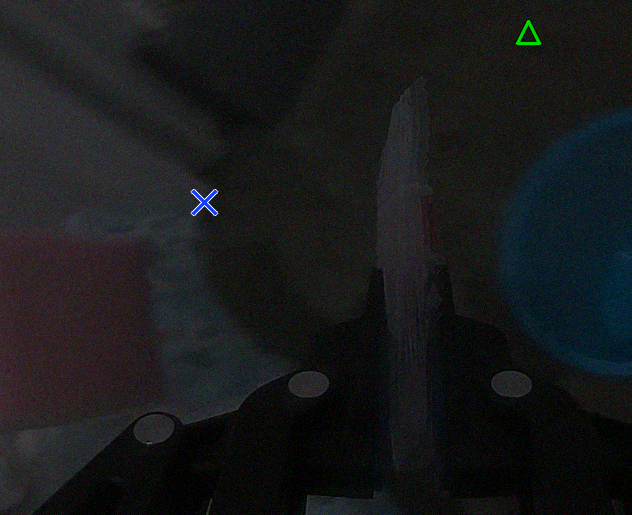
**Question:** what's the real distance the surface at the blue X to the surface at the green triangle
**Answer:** about 0.99 m

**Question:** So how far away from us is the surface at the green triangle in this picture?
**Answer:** about 0.80 m

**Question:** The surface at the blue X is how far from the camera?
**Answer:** about 1.44 m

